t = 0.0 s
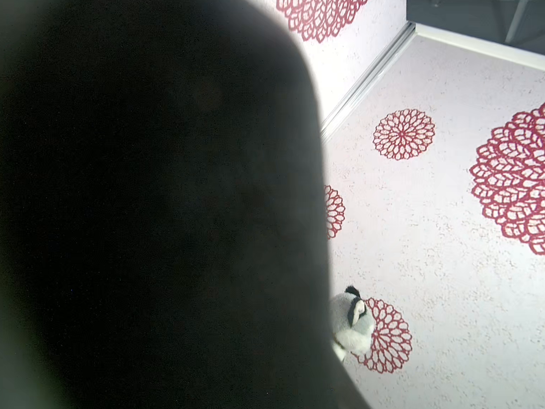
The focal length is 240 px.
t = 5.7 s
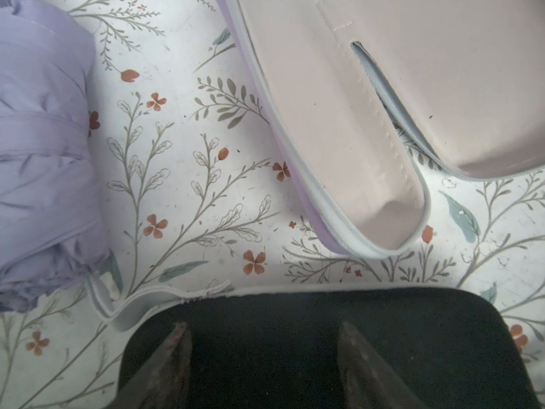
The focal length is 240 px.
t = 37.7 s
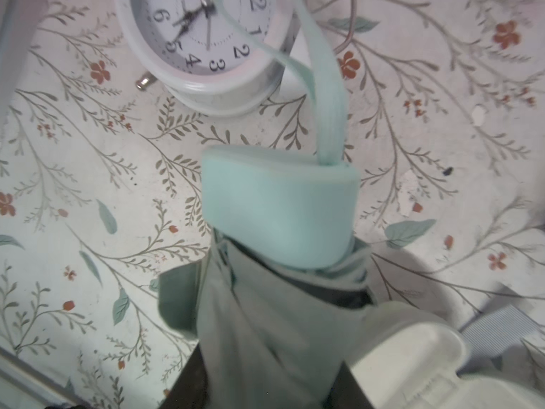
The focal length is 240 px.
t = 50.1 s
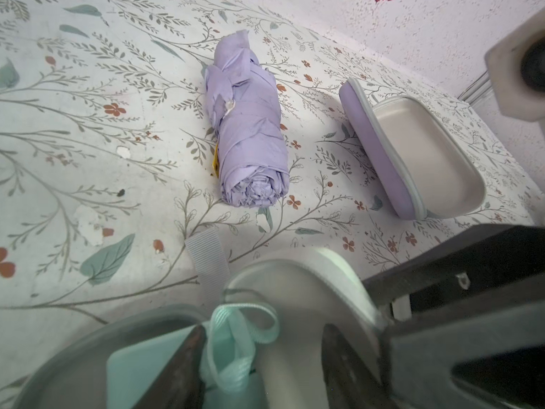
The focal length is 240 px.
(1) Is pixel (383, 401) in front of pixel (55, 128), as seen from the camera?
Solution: Yes
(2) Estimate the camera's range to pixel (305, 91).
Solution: 32.1 cm
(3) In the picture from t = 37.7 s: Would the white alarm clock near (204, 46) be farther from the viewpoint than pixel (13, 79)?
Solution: No
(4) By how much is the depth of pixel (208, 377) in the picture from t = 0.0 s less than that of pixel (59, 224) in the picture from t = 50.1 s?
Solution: 6.0 cm
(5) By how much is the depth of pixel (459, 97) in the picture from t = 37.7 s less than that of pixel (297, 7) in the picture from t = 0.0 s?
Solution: 38.1 cm
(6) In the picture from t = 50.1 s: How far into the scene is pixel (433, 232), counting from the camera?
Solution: 27.3 cm
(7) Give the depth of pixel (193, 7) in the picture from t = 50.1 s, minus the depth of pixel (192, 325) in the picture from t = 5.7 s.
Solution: 20.3 cm
